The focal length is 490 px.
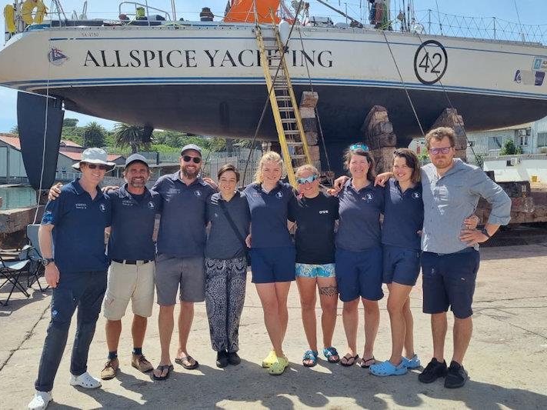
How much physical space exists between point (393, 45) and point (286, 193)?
696 centimetres

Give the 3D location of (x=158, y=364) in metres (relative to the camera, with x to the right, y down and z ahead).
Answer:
(-0.82, 1.14, 3.51)

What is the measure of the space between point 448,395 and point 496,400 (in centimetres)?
27

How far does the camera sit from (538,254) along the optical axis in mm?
7926

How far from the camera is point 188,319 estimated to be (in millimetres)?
3580

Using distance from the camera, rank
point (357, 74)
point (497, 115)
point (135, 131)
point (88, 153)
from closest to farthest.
point (88, 153) → point (357, 74) → point (497, 115) → point (135, 131)

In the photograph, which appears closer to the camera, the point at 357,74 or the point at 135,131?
the point at 357,74

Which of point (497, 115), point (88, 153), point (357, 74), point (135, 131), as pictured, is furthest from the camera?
point (135, 131)

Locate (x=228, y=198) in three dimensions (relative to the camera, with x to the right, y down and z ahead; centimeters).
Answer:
(-32, -5, 355)

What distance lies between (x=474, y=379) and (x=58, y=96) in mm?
8438

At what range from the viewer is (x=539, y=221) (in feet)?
34.1

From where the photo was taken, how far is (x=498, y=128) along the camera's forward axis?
1231 cm

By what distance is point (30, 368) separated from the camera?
343 centimetres

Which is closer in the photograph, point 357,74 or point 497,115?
point 357,74

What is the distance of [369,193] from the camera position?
11.2 feet

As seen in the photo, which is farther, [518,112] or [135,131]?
[135,131]

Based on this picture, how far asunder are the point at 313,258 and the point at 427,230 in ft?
2.67

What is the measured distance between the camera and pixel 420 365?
3426 millimetres

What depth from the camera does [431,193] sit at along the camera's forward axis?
318 cm

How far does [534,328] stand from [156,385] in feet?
10.1

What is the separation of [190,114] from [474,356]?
24.1 ft

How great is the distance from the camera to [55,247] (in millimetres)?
3078

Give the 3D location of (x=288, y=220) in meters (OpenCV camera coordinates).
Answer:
(0.11, 0.11, 3.63)
